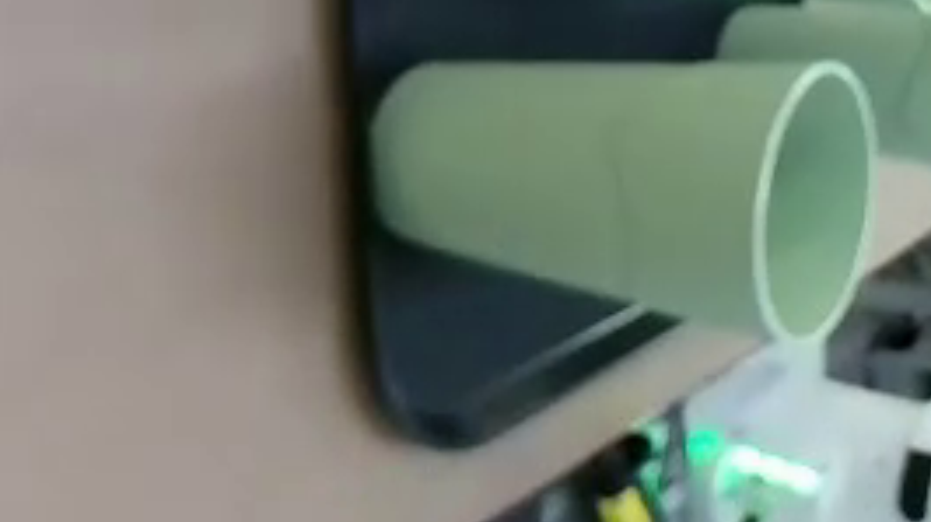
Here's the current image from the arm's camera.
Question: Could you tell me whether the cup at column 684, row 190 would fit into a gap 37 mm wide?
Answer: No.

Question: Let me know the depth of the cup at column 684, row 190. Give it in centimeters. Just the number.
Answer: 36.5

